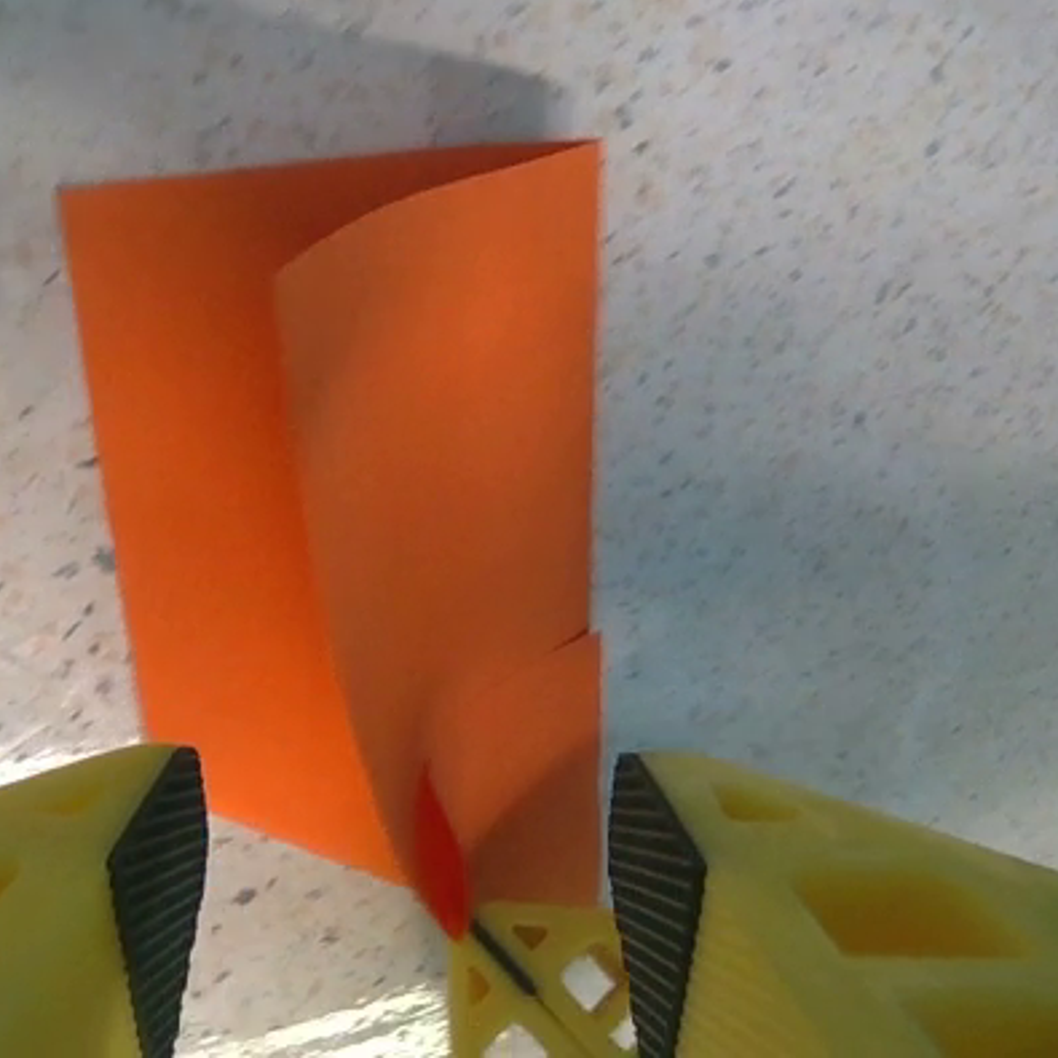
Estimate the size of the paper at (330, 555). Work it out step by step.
Physical size ≈ 12.5 cm
Edge pixels: (330, 162), (330, 855)
Size in the image = 855 − 162 = 693 px
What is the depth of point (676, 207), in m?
0.21
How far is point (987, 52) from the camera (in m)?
0.26
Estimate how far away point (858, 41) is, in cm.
22.9
